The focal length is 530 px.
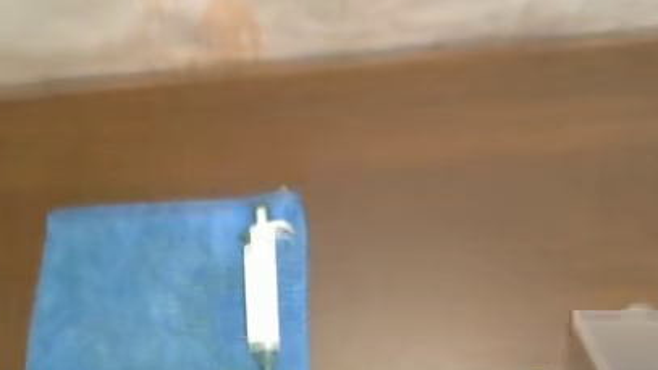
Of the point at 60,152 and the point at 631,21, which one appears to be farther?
the point at 631,21

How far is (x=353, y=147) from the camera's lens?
23.64 inches

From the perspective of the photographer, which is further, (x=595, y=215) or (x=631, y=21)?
(x=631, y=21)

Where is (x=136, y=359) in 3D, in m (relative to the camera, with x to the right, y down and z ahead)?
(-0.190, 0.173, 0.488)

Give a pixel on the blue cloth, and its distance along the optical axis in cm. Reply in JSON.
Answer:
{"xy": [131, 343], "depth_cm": 49.4}

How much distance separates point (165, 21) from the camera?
1.858ft

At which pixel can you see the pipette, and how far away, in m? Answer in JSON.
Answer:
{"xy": [262, 327], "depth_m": 0.490}

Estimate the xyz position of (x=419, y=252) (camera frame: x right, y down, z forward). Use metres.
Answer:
(0.090, 0.071, 0.556)

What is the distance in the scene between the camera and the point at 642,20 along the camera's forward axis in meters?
0.67

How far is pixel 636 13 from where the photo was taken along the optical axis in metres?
0.66

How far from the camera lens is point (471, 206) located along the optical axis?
57.9 centimetres

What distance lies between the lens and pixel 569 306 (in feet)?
1.78

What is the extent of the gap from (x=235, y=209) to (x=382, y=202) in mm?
157

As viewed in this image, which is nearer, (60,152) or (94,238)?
(94,238)

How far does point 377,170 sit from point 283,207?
113 millimetres

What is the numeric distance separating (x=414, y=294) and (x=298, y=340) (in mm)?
125

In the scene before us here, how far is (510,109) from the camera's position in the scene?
2.066 feet

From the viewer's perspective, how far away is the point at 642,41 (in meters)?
0.67

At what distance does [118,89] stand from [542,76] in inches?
19.56
